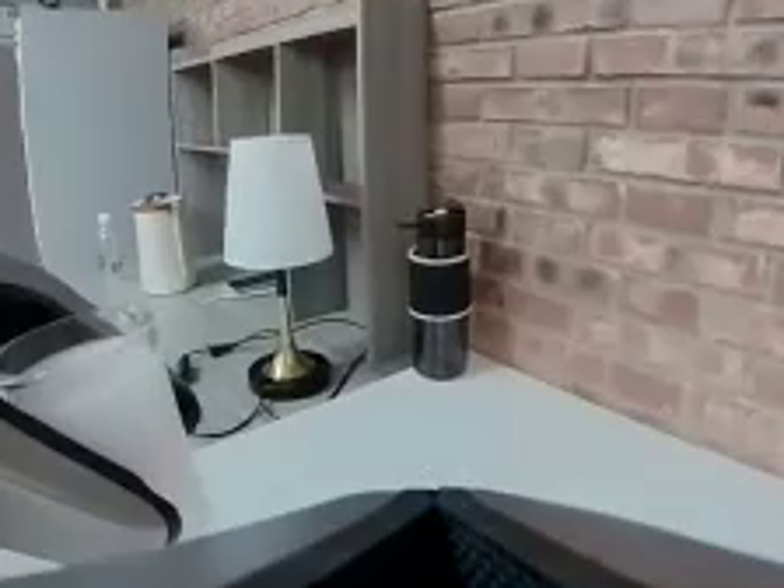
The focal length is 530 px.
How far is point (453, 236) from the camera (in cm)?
72.9
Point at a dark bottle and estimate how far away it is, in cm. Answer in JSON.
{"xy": [439, 299], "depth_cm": 73.4}
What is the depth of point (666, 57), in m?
0.55
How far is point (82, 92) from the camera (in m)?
1.43
